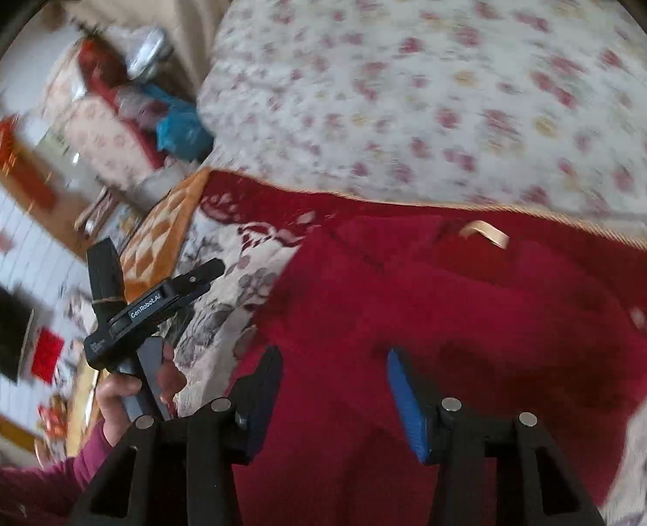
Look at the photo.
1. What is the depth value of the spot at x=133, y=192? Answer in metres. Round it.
1.25 metres
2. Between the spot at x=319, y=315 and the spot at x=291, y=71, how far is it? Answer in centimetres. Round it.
44 centimetres
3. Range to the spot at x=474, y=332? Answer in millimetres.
158 millimetres
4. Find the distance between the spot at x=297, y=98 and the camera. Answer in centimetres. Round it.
41 centimetres
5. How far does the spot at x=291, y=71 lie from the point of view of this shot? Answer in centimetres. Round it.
40 centimetres
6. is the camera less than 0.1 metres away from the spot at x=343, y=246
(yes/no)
No
